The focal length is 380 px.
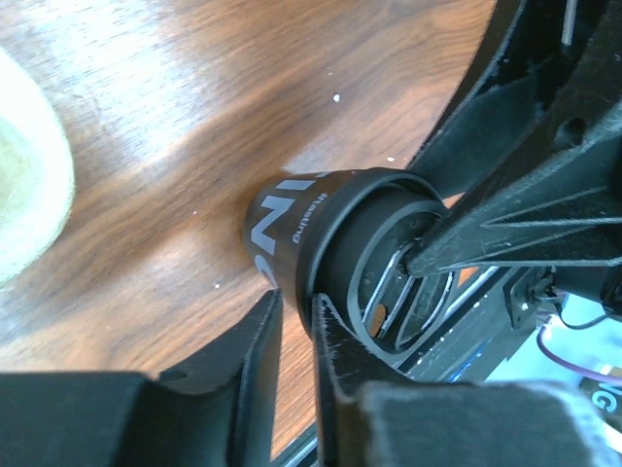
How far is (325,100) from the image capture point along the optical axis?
9.21 inches

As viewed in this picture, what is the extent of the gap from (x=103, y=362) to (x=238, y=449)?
17.3 cm

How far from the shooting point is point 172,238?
0.668ft

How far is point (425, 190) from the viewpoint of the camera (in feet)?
0.556

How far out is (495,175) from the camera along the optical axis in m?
0.129

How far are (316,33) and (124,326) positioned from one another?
0.643 feet

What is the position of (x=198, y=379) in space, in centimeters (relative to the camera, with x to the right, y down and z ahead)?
(-2.1, 2.6, 6.8)

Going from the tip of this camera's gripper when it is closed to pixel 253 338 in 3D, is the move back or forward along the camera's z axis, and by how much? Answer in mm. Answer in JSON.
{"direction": "back", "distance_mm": 53}

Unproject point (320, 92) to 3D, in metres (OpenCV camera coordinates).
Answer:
(0.002, -0.088, 0.231)

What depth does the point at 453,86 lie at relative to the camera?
0.966 feet

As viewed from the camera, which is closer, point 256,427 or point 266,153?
point 256,427

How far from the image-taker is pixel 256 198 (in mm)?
216

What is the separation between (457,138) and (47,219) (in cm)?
15.4

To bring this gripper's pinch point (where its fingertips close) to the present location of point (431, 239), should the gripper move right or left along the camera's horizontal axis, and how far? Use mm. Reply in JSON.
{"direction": "right", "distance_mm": 53}

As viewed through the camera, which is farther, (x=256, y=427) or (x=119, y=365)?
(x=119, y=365)

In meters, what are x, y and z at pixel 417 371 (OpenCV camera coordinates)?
(0.097, 0.130, 0.366)

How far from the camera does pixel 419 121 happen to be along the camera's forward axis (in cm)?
28.4

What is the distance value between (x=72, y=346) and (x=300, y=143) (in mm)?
166

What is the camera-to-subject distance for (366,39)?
0.239 meters

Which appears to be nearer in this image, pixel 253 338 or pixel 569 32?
pixel 253 338

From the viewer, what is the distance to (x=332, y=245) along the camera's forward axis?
144 mm

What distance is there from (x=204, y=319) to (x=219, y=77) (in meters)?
0.137

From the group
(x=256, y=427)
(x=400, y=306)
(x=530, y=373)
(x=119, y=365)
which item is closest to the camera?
(x=256, y=427)

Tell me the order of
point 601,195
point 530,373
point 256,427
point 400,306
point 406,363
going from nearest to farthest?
1. point 256,427
2. point 601,195
3. point 400,306
4. point 406,363
5. point 530,373

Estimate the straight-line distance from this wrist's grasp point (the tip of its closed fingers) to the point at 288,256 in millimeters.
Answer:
19

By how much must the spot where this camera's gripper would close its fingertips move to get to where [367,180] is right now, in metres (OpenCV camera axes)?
(0.028, -0.046, 0.001)

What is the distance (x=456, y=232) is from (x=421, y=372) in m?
0.271
